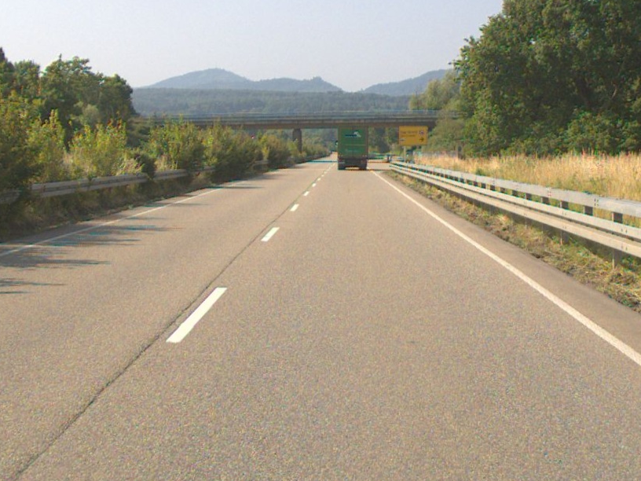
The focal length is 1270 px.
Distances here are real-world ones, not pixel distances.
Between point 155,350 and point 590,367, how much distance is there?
11.0 feet

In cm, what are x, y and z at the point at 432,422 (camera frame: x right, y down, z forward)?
(65, 101, 744)

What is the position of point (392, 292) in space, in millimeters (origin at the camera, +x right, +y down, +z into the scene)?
(819, 562, 14419)

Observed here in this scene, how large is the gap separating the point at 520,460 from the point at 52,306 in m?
7.62

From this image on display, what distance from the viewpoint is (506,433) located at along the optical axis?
284 inches

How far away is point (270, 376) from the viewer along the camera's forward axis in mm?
9084

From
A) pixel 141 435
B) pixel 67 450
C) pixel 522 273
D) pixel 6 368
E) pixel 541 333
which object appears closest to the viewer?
pixel 67 450

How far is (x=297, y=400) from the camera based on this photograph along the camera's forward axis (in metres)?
8.16

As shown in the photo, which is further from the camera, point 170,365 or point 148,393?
point 170,365

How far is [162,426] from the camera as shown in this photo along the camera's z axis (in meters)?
7.37

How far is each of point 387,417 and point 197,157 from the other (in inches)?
1869

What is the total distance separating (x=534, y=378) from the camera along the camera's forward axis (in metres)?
8.96

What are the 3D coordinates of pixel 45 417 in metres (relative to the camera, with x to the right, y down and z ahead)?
(-1.60, 0.98, 7.55)

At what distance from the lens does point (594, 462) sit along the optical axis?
6557 mm

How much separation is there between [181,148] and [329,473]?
47769 millimetres

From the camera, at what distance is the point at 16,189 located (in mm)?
25737

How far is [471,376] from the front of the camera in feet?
29.5

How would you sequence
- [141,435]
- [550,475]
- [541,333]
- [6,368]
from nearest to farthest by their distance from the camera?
[550,475] < [141,435] < [6,368] < [541,333]

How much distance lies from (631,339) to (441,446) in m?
4.45

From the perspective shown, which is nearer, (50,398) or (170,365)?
(50,398)

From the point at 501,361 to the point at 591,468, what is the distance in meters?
3.35

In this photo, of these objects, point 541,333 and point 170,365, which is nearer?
point 170,365

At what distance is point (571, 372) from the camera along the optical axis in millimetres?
9141
